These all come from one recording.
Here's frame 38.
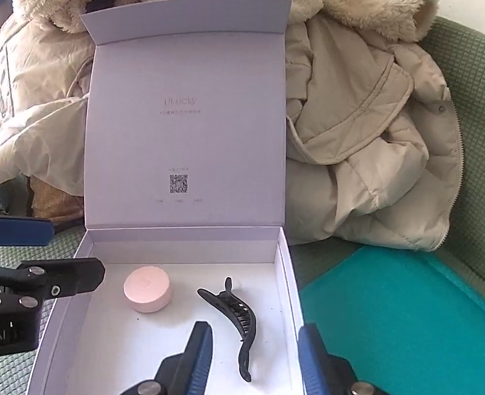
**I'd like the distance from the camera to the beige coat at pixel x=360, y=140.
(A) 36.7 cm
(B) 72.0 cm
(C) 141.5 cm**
A

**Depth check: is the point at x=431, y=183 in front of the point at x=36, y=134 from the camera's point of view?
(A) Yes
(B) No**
B

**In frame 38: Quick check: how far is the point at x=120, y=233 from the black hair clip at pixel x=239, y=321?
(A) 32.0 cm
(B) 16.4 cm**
B

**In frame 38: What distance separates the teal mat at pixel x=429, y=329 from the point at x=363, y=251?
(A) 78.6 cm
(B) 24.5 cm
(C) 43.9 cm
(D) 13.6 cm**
D

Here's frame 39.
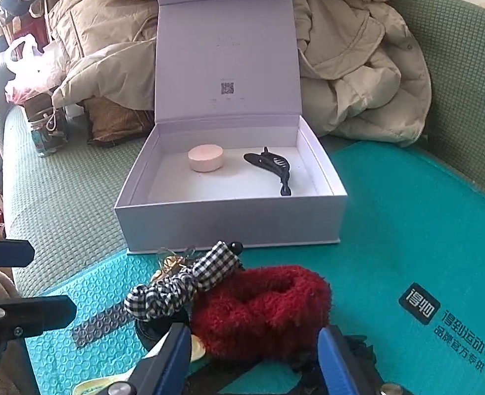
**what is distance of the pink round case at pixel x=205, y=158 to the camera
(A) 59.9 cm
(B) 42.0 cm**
B

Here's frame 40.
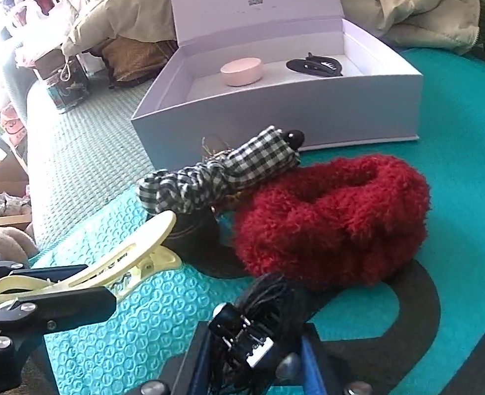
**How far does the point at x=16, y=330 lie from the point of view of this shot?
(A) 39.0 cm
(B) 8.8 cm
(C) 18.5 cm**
B

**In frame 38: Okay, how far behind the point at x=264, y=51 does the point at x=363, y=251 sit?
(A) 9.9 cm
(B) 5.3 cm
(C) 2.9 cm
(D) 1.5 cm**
B

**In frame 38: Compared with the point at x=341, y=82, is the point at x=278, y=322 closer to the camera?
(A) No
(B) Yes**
B

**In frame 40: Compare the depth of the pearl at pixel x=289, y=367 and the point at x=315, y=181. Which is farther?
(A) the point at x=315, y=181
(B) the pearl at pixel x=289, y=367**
A

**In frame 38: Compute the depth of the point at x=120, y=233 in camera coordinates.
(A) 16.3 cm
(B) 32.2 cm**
B

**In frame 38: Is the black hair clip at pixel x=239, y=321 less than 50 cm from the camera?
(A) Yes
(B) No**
A

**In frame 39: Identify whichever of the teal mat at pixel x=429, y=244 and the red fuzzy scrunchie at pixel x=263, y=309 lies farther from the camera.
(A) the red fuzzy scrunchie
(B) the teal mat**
B

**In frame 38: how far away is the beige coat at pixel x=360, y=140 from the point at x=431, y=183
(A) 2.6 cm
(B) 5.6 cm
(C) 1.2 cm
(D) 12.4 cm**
D

